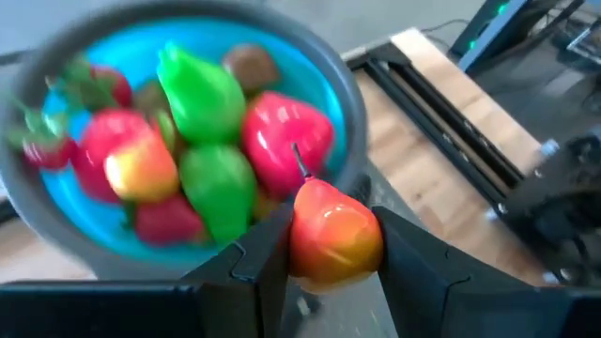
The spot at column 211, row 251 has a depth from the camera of 16.2 cm.
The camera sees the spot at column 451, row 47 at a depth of 193.9 cm.
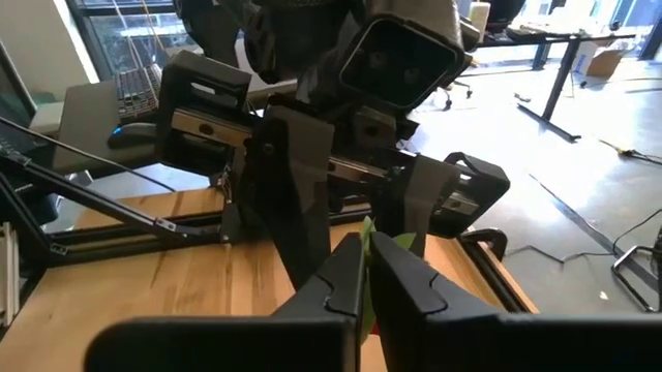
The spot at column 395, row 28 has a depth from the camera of 13.8 cm.
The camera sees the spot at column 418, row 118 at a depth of 306.6 cm.
